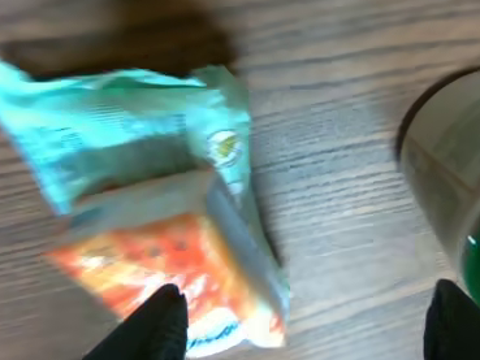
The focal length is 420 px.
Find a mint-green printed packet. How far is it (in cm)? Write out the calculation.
Pixel: (109, 130)
Edge pixels: (9, 135), (248, 149)
Size in pixels = sqrt((248 - 9)^2 + (149 - 135)^2) = 239 px
Real size: about 7.1 cm
Distance from the camera = focal length * real size / size in pixels = 420 * 7.1 / 239 = 12.5 cm
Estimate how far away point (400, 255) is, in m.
0.21
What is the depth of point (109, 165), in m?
0.13
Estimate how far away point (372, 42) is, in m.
0.15
